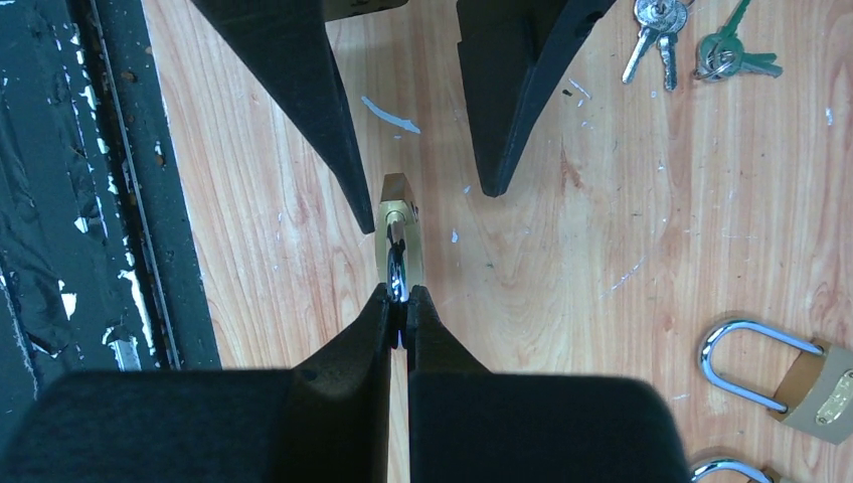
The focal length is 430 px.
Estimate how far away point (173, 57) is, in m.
0.207
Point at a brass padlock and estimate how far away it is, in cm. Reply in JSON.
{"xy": [810, 401], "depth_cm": 25.6}
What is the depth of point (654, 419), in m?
0.032
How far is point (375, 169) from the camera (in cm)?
22.5
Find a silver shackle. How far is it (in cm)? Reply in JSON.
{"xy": [735, 324], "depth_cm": 24.8}
